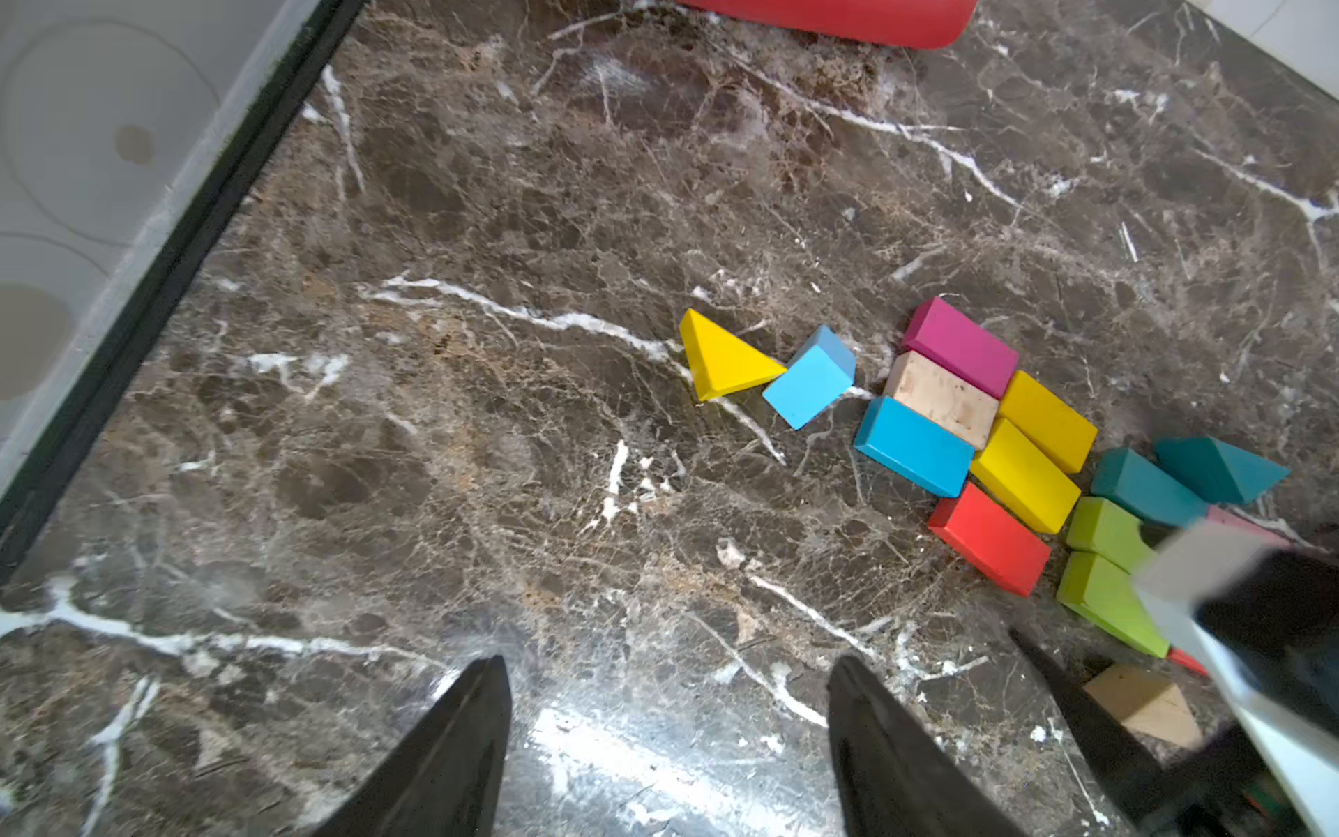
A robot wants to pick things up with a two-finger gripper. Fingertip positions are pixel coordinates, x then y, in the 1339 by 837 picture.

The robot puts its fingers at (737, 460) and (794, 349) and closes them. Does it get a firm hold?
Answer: No

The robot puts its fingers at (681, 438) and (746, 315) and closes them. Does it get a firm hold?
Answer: Yes

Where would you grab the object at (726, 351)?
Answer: [[690, 418], [735, 331]]

